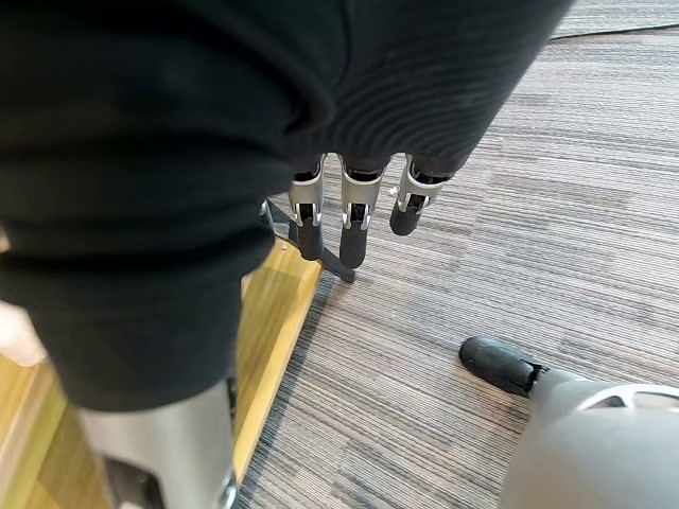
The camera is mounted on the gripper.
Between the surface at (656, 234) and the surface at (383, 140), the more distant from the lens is the surface at (656, 234).
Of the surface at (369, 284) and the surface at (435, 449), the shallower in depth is the surface at (435, 449).
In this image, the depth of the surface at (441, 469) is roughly 51.9 centimetres.
